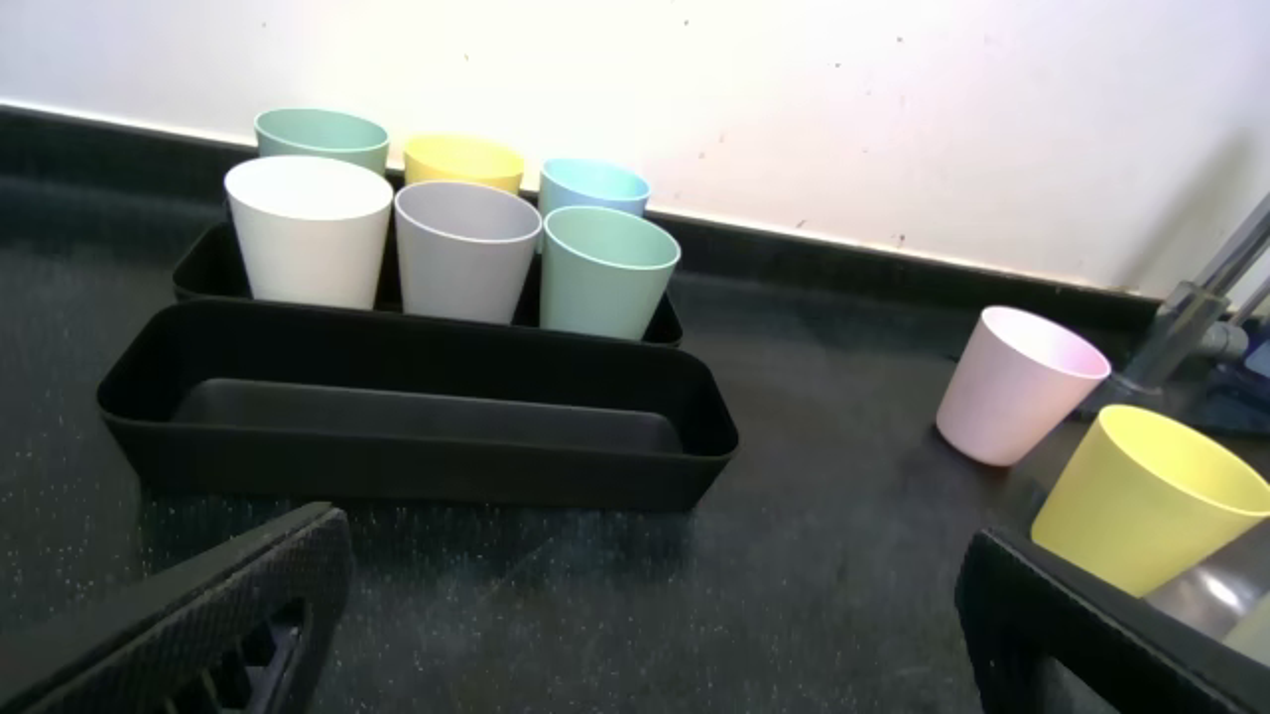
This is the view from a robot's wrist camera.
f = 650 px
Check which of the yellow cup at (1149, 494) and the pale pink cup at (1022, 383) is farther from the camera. The pale pink cup
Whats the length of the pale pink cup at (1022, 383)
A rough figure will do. 10cm
